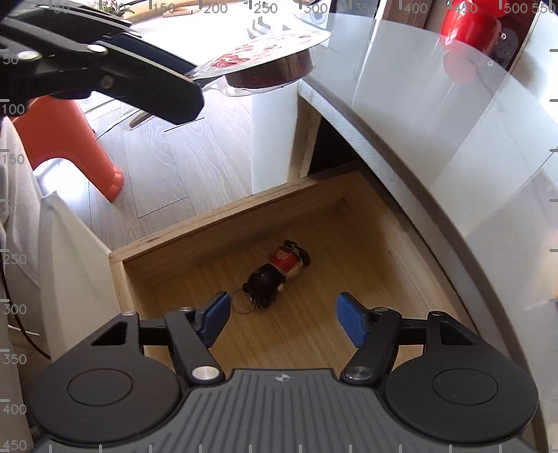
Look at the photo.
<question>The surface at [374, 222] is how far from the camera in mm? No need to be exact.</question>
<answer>243</answer>
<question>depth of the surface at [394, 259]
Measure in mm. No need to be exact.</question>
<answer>236</answer>
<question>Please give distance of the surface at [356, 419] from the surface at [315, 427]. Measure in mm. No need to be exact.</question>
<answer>9</answer>
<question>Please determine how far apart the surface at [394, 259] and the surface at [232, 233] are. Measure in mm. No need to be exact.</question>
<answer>155</answer>
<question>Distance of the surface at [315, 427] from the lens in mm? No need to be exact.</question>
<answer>40</answer>
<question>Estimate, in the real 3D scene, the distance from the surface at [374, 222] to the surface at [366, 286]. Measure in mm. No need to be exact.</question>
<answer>64</answer>
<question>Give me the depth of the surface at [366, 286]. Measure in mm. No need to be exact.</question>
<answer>249</answer>
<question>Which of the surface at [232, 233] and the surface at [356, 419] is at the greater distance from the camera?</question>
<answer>surface at [232, 233]</answer>
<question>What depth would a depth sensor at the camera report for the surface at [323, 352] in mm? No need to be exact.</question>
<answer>218</answer>
